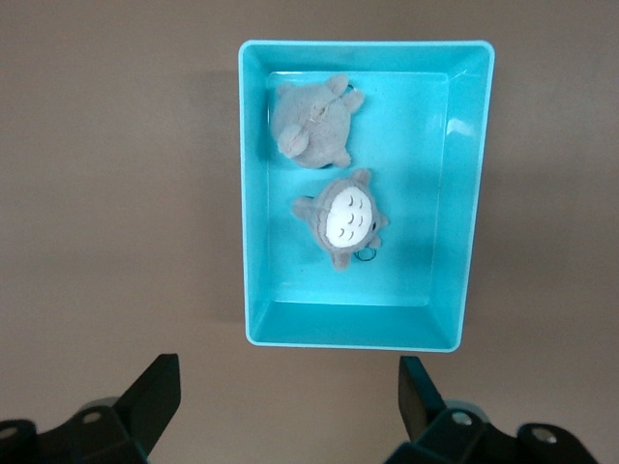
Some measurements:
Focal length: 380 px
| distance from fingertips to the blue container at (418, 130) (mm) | 380 |
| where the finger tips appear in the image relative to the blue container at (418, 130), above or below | below |
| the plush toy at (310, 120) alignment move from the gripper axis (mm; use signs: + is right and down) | [8, -164] |
